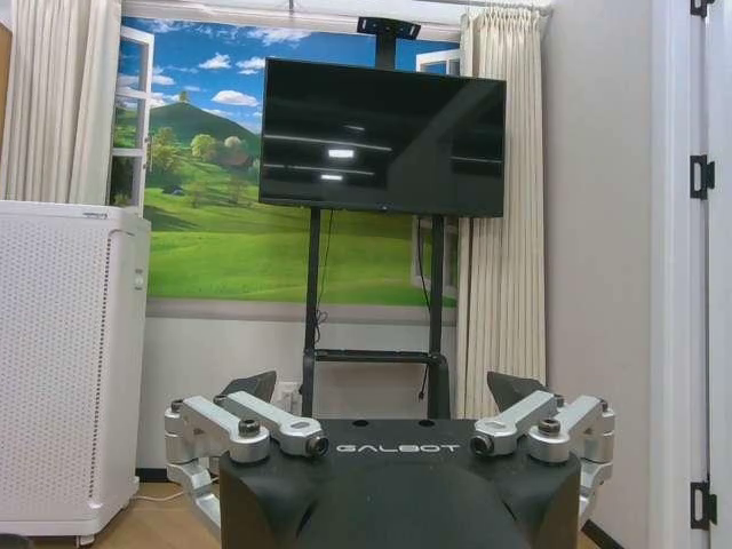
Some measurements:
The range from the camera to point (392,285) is 1.97 m.
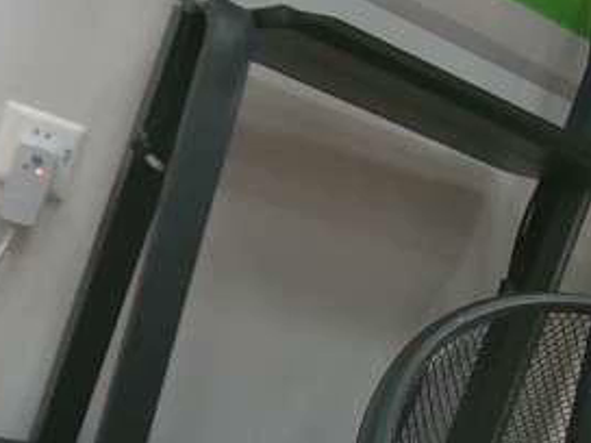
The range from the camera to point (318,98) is 1.05 m.
